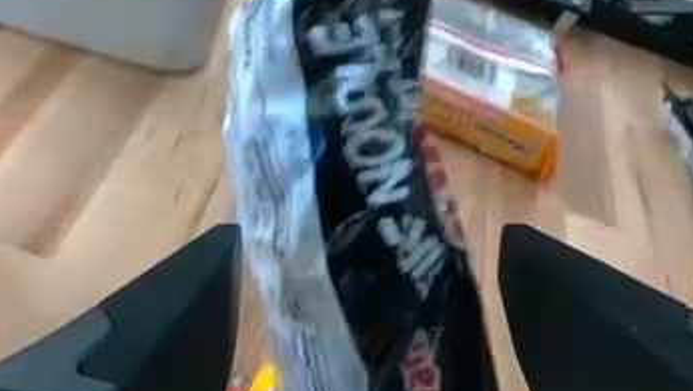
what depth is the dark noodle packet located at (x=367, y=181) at 10.2 cm
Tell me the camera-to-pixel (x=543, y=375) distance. 9.4 cm
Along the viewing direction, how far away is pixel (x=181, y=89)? 33.1 cm
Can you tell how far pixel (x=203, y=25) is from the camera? 31.8 cm
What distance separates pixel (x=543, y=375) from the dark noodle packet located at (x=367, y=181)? 3.7 cm
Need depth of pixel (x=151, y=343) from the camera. 6.5 cm
